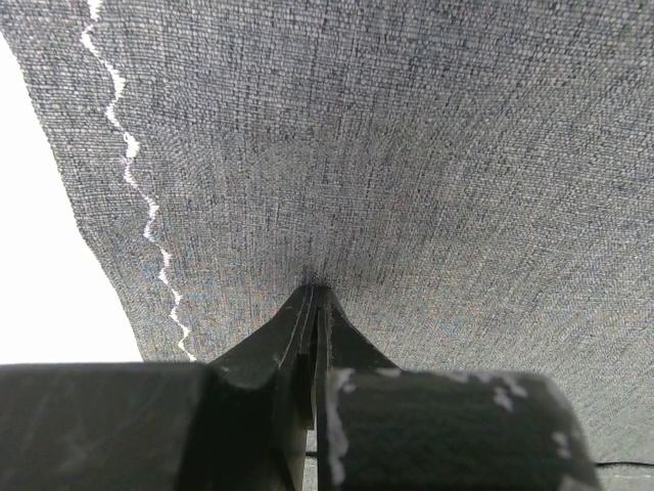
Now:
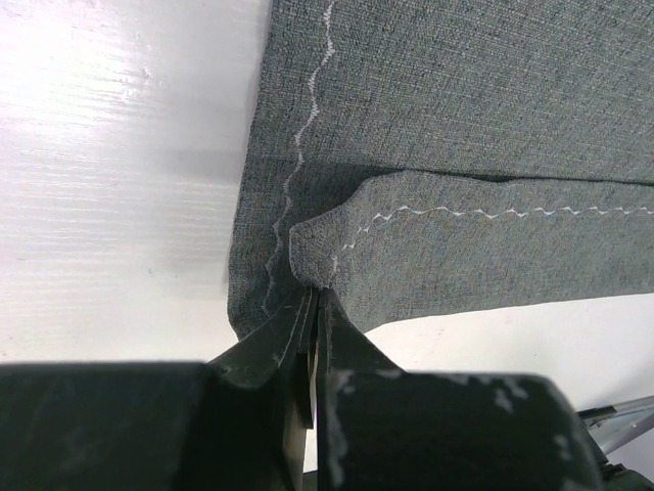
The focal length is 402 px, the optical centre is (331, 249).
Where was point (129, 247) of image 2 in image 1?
hidden
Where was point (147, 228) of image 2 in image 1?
hidden
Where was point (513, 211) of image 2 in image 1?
hidden
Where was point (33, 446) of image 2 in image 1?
on the gripper
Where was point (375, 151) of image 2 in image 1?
hidden
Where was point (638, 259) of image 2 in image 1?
out of view
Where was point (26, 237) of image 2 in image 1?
hidden
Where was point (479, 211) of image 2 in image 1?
hidden
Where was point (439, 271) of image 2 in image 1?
hidden
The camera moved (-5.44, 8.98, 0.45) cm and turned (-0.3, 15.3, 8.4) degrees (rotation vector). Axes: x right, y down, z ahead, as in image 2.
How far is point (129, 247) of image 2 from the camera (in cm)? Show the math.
Match in image 1: hidden, so can't triangulate
Depth by eye ≈ 16.8 cm
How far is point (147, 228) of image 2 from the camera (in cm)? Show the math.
Match in image 1: hidden, so can't triangulate
Depth by eye ≈ 16.4 cm
